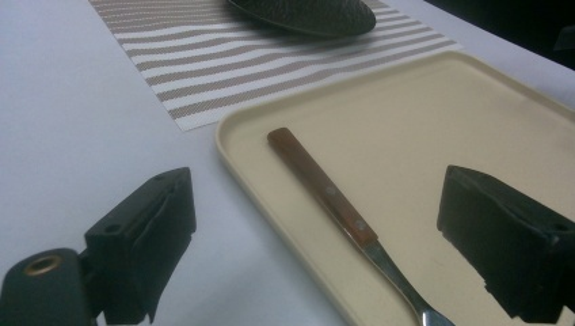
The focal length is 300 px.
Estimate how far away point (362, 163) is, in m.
0.218
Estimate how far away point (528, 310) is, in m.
0.065
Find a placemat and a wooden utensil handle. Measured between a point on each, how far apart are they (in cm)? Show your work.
Placemat: at (219, 63), depth ≈ 27.8 cm
Wooden utensil handle: at (282, 139), depth ≈ 20.6 cm
Offset in the image plane ≈ 9.9 cm
Depth offset = 27.8 − 20.6 = 7.2 cm
Straight-line distance = √(offset in the image plane² + depth offset²) = √(9.9² + 7.2²) = 12.2 cm
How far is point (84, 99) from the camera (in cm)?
20.8
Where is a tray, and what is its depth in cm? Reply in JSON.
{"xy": [435, 112], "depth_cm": 29.1}
